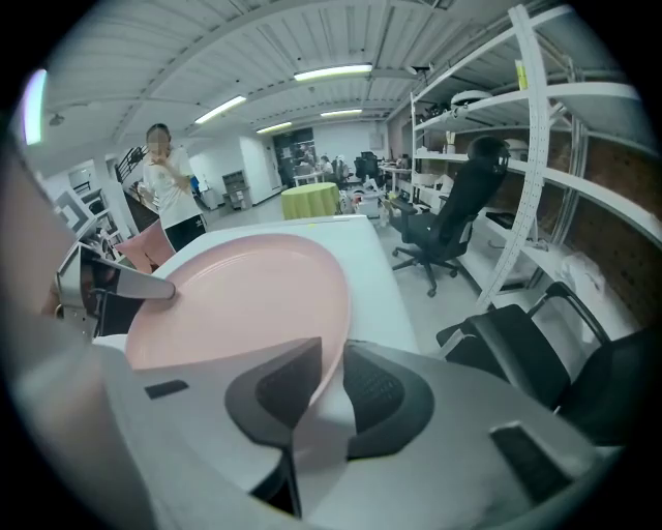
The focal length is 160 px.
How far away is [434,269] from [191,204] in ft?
7.696

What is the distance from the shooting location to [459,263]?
55.49 inches

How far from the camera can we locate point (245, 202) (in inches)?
195.32

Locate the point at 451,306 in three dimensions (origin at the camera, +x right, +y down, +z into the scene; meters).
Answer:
(0.973, 0.366, 1.049)

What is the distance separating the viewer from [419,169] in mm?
2574

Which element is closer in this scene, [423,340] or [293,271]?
[293,271]

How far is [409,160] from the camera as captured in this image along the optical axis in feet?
10.610

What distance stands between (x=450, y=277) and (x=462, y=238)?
574 millimetres

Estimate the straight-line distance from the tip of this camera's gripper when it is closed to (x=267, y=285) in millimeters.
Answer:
94

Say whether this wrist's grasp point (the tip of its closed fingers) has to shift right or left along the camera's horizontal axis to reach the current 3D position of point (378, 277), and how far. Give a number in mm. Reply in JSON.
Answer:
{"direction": "right", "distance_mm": 73}

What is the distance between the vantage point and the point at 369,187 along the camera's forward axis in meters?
2.617

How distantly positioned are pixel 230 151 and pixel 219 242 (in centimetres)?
589.5

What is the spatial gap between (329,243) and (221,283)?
202 millimetres

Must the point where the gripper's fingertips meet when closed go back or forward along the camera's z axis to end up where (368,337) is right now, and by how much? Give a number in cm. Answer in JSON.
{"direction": "forward", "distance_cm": 3.5}

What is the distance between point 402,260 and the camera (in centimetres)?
159.6

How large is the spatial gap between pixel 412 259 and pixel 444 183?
1.019 metres

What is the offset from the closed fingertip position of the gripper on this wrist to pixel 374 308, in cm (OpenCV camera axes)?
(5.7, 0.1, 6.3)

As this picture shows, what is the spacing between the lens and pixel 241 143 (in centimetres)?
397.2

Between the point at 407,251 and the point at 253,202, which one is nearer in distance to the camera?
the point at 407,251

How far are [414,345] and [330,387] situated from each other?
0.281ft

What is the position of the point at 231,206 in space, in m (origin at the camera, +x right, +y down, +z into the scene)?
(-3.633, -2.007, 4.938)

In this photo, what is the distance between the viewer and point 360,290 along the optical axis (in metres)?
0.196

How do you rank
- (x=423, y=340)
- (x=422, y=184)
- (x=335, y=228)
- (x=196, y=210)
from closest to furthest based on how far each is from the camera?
(x=335, y=228) < (x=423, y=340) < (x=196, y=210) < (x=422, y=184)

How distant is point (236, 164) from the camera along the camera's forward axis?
13.948 feet

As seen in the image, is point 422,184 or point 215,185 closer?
point 422,184

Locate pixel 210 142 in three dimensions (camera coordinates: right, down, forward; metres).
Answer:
(-4.023, -3.985, 3.643)

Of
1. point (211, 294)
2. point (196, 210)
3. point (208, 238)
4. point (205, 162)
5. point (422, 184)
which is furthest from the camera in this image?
point (205, 162)
